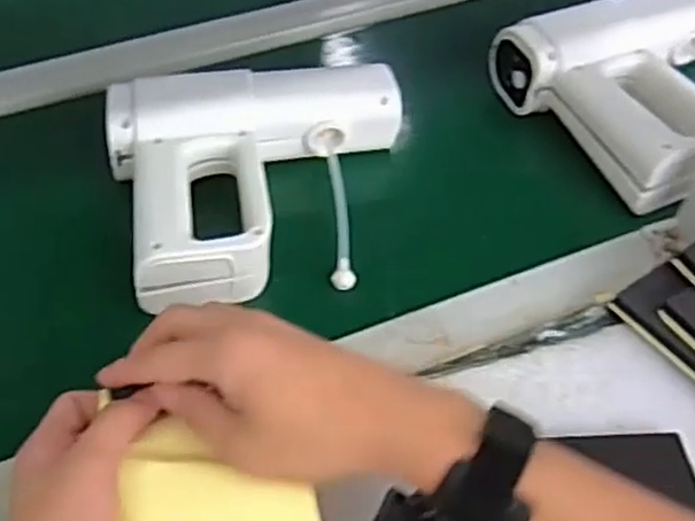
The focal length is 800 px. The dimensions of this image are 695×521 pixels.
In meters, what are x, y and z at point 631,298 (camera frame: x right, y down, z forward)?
(0.177, 0.025, 0.516)

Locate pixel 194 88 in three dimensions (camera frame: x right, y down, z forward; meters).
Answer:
(-0.111, -0.122, 0.567)

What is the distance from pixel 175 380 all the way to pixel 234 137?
0.766 feet

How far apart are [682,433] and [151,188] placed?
357 mm

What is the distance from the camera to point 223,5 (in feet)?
3.737

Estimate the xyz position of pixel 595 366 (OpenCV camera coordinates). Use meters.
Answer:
(0.150, 0.066, 0.496)

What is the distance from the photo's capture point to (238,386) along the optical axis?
34.9 cm

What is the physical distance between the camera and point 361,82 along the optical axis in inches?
23.55

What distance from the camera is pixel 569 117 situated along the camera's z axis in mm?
627

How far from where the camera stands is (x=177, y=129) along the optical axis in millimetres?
554

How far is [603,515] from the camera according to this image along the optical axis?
313 mm

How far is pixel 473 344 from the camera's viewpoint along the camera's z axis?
0.499 meters

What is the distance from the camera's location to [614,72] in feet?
2.080

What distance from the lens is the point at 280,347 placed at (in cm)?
36.0
